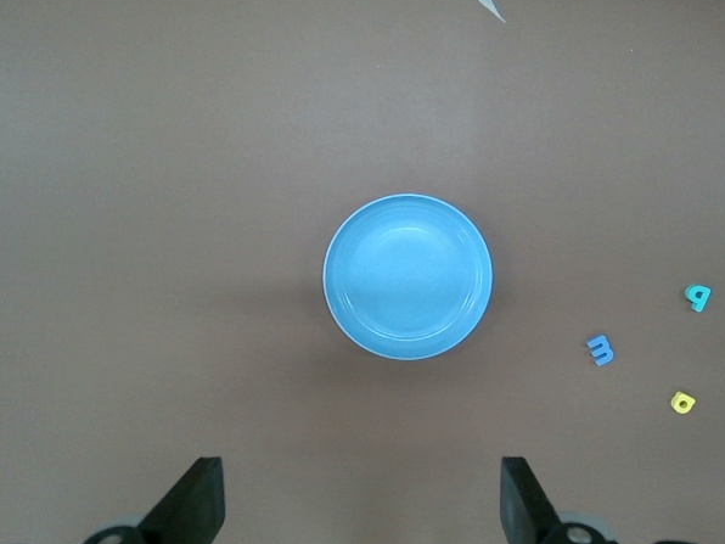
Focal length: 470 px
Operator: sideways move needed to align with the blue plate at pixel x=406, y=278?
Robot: The off-center distance of the blue plate at pixel x=406, y=278 from the gripper centerline is 2.6 cm to the right.
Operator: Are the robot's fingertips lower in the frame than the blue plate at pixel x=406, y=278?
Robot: Yes.
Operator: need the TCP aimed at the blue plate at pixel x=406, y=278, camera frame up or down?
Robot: As shown by the wrist cam, the gripper reaches the blue plate at pixel x=406, y=278 in aim by moving up.
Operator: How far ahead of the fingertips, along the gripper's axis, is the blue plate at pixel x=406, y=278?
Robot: The gripper's remaining advance to be level with the blue plate at pixel x=406, y=278 is 41.1 cm.
